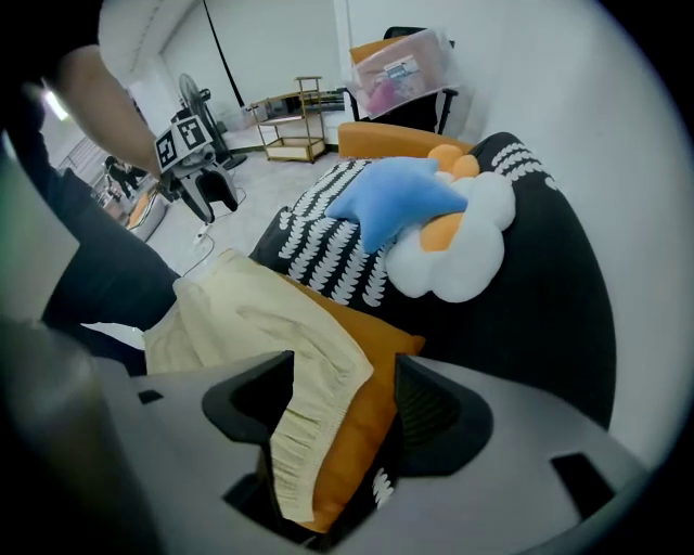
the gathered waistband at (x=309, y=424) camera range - 15 cm
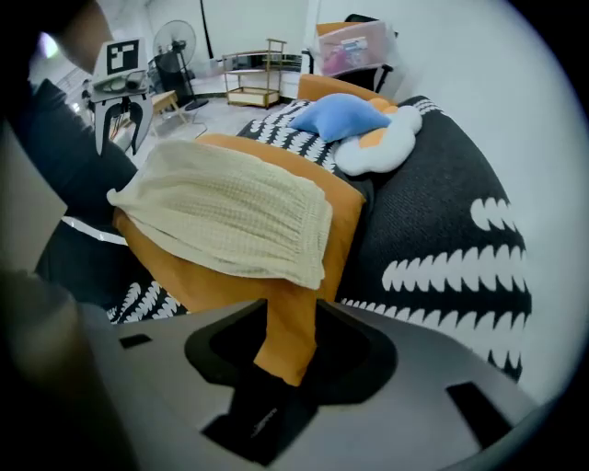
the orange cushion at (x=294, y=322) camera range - 16 cm
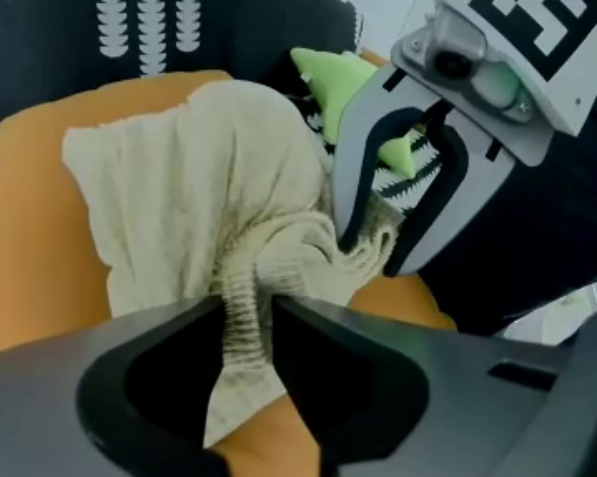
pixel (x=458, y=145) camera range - 13 cm
